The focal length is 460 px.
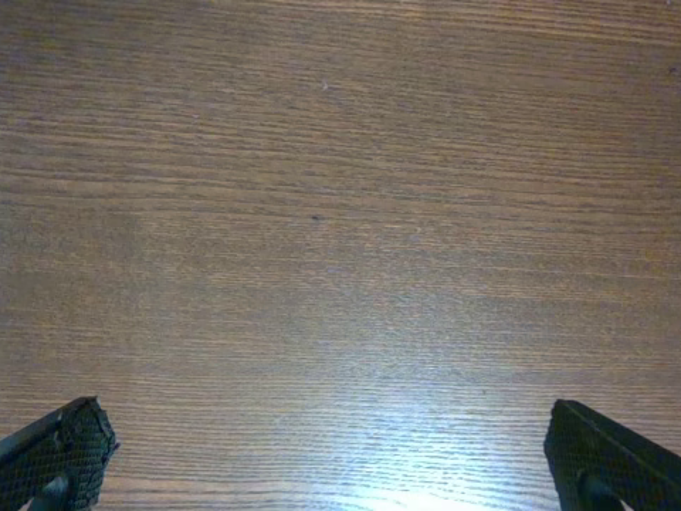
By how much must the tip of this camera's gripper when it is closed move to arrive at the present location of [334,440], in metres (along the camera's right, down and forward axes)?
(0.000, 0.066, 0.154)

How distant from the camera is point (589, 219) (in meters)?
0.26

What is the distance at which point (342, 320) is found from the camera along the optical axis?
9.61 inches

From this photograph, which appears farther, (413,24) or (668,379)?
(668,379)

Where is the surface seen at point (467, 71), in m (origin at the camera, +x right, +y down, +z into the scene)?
(0.066, -0.096, 0.242)

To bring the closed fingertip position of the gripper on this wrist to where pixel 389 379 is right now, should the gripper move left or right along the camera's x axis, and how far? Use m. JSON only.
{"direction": "right", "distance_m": 0.030}

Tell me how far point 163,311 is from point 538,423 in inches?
8.49

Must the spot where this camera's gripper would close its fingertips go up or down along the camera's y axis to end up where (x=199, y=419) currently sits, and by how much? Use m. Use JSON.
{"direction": "down", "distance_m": 0.052}

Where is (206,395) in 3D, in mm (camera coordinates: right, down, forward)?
(-70, 73, 238)

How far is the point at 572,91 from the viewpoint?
0.821ft

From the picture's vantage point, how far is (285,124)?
231 millimetres

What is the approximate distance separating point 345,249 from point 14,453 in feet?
0.60

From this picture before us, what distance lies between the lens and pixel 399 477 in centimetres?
25.6

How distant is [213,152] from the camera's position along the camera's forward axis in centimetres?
22.8

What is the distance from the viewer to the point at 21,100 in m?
0.21

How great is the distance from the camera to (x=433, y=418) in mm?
256

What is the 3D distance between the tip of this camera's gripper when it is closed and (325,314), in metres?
0.15

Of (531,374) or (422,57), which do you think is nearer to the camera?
(422,57)

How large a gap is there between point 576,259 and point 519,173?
0.06 meters

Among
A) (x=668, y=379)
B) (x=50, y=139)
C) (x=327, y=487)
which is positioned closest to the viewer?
(x=50, y=139)

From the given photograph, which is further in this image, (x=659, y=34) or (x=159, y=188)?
(x=659, y=34)

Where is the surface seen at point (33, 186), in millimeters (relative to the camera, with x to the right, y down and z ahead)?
(-150, -34, 218)

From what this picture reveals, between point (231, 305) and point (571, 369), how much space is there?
19.2 cm

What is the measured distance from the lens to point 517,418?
0.862ft

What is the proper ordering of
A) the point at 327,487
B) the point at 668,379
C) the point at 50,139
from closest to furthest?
1. the point at 50,139
2. the point at 327,487
3. the point at 668,379

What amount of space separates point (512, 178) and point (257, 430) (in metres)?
0.19

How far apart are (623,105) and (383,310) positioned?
172mm
